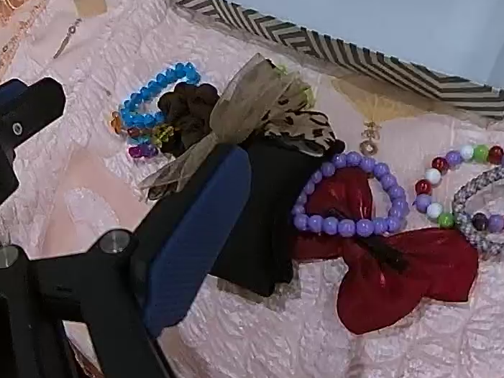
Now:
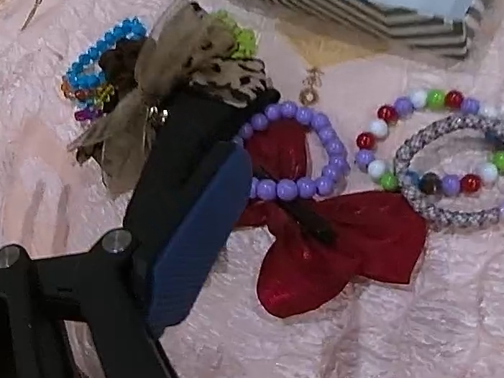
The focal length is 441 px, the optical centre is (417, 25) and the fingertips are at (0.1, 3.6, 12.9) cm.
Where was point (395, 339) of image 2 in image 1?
[455, 347]
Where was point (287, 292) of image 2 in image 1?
[364, 312]
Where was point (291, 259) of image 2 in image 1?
[368, 284]
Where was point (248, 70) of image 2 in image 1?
[318, 124]
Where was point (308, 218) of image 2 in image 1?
[383, 250]
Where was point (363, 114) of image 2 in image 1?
[419, 164]
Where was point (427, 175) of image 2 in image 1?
[477, 215]
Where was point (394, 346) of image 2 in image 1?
[454, 353]
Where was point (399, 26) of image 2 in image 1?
[450, 91]
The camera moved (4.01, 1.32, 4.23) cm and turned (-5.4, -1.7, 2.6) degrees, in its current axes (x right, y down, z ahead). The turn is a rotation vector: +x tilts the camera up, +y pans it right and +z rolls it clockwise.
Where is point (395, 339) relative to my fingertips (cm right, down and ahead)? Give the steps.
Match in image 1: (455, 347)
Lens distortion: too large to triangulate
Depth by eye ≈ 14.7 cm
Right of the camera ≈ -0.9 cm
Down from the camera ≈ 12.9 cm
From the fingertips = (right, down, depth) - fingertips = (-0.9, 12.9, 14.7) - (0.1, 3.6, 12.9) = (-1.0, 9.3, 1.8) cm
Between the fingers? no
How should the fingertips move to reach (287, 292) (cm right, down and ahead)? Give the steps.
Match in image 1: (364, 312)
Lens distortion: too large to triangulate
Depth by eye ≈ 14.9 cm
Right of the camera ≈ -5.3 cm
Down from the camera ≈ 10.8 cm
From the fingertips = (right, down, depth) - fingertips = (-5.3, 10.8, 14.9) - (0.1, 3.6, 12.9) = (-5.4, 7.2, 2.0) cm
Between the fingers? no
